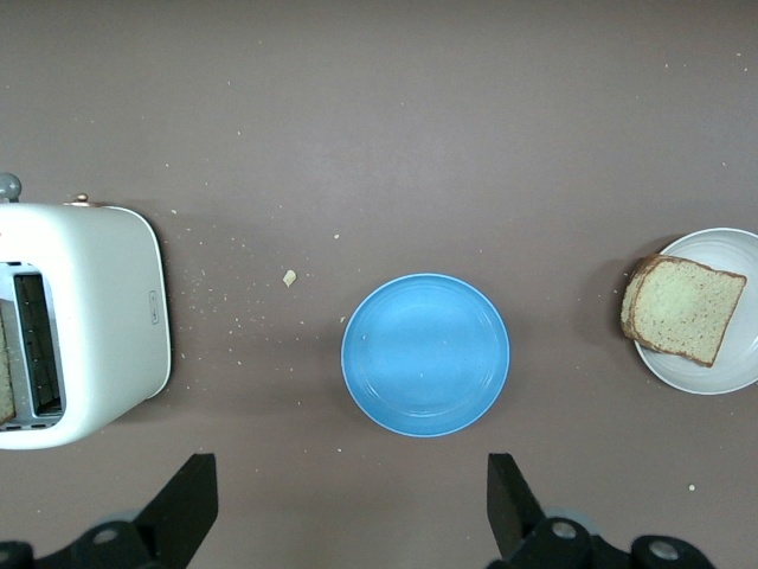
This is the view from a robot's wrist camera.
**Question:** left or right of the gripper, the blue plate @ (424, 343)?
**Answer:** Right.

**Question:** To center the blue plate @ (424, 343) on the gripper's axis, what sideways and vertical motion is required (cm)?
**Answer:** 6.0 centimeters right / 3.7 centimeters down.

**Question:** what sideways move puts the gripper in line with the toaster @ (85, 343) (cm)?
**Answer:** 25.4 centimeters left.

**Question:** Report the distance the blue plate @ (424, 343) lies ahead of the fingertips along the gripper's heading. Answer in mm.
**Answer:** 392 millimeters.

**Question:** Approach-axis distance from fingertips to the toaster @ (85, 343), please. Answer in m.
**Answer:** 0.240 meters.

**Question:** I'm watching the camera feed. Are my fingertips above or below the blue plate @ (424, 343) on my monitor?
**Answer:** Below.

